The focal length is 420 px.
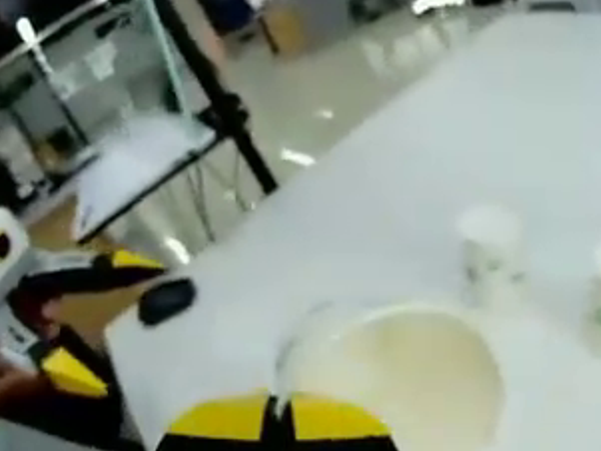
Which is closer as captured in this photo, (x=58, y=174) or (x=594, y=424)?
(x=594, y=424)

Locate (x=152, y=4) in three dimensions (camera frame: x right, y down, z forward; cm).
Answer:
(-20.2, -30.6, 50.5)

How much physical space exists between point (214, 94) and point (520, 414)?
0.687 meters

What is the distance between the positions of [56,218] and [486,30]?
1.802m

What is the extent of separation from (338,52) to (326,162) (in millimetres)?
4115

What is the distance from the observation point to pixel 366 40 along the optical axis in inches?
170.81

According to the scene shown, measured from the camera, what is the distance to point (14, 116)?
460.2 cm

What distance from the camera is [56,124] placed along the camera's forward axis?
16.051 feet

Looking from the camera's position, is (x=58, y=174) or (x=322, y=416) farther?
(x=58, y=174)

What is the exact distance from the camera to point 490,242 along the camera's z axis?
30.7 cm

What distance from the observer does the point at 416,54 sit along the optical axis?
337.0cm

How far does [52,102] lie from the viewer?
477.7 cm

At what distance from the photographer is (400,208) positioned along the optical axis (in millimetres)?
531

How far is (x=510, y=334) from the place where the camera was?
324 mm

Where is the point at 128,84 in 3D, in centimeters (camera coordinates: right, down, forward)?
(-227.9, -187.5, 510.5)

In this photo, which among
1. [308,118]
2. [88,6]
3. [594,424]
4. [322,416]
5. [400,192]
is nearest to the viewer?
[322,416]

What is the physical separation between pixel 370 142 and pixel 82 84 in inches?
213.42

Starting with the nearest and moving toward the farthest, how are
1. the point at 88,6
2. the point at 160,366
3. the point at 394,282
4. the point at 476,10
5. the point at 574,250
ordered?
1. the point at 574,250
2. the point at 394,282
3. the point at 160,366
4. the point at 476,10
5. the point at 88,6

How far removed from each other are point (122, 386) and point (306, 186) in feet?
1.355

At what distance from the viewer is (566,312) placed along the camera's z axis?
1.011 feet

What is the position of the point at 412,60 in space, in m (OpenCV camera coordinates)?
(0.959, -1.375, 3.299)

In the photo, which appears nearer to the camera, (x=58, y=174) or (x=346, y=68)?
(x=58, y=174)

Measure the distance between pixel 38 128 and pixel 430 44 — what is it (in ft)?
16.048
